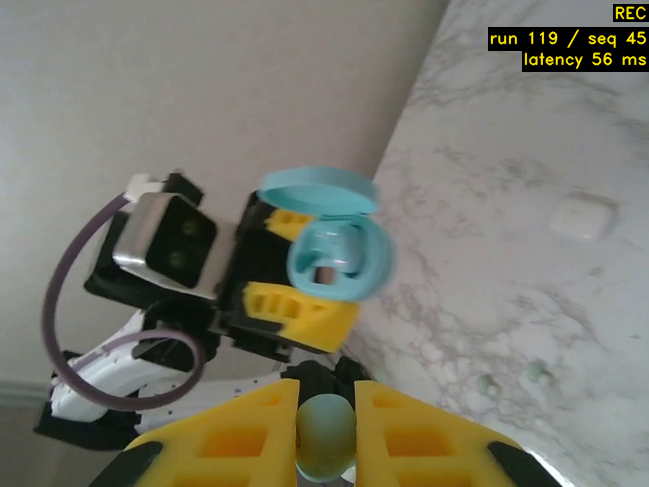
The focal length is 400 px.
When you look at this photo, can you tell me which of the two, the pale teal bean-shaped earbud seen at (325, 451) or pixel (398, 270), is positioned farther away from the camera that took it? pixel (398, 270)
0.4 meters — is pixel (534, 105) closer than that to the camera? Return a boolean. false
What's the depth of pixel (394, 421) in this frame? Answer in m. 0.070 meters
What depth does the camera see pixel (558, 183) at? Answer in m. 0.464 meters
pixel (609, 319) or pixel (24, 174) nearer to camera pixel (609, 319)
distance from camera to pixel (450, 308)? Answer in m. 0.545 meters
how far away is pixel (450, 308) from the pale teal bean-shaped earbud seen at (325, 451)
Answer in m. 0.495 meters
